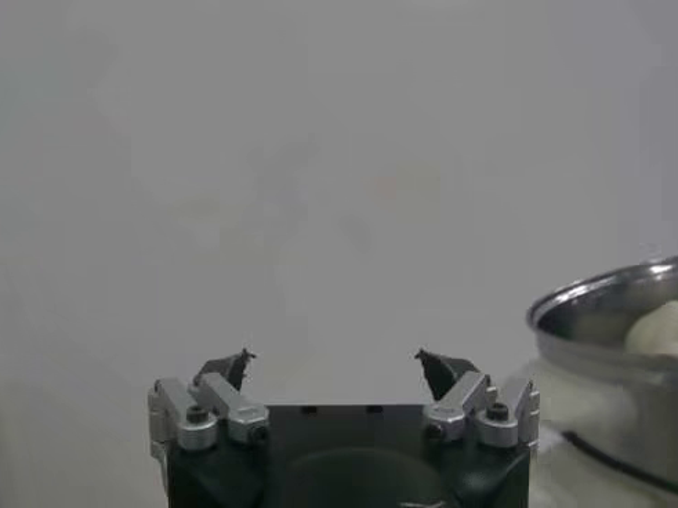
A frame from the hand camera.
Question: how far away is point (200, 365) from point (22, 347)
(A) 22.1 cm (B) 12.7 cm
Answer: A

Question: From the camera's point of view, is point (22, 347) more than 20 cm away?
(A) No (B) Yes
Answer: B

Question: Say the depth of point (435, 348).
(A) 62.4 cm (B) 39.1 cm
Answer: A

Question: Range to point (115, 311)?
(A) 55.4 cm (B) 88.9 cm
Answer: A

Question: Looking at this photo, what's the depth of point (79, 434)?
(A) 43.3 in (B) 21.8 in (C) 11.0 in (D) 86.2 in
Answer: B

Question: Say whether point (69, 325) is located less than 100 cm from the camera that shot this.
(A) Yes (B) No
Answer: A

